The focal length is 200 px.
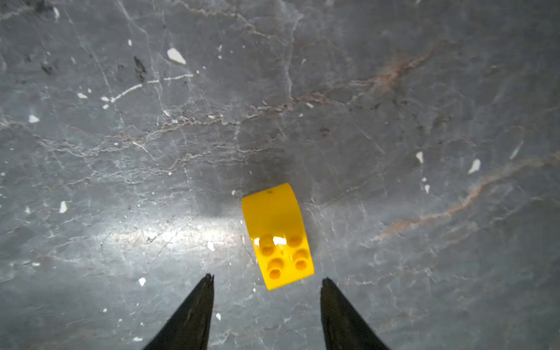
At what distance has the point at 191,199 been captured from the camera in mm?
120

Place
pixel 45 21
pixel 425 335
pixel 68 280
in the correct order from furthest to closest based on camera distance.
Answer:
pixel 425 335 → pixel 68 280 → pixel 45 21

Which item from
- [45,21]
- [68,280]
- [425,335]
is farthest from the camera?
[425,335]

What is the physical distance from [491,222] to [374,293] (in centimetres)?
10.8

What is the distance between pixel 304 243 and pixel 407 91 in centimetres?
10.7

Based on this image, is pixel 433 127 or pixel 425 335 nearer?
pixel 433 127

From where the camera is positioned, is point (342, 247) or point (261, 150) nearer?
point (261, 150)

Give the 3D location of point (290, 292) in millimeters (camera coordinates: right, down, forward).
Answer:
(16, 83, 149)

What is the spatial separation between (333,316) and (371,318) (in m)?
0.13

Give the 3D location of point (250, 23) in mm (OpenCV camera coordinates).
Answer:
(-10, -73, 100)

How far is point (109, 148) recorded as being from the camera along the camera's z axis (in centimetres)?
10.7

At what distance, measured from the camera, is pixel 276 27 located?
0.10 metres

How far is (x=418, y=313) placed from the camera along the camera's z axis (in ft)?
0.57

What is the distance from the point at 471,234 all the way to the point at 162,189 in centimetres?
23.4

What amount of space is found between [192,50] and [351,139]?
102 millimetres

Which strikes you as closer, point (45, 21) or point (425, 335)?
point (45, 21)

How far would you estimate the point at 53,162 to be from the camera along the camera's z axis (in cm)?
10.5

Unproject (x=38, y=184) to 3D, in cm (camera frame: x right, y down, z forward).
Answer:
(-12.6, 0.4, 10.6)

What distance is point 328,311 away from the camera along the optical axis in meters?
0.08

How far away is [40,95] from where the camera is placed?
96 millimetres

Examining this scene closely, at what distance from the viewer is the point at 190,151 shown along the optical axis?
113mm

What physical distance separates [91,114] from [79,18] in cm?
4.0

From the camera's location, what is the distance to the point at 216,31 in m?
0.10
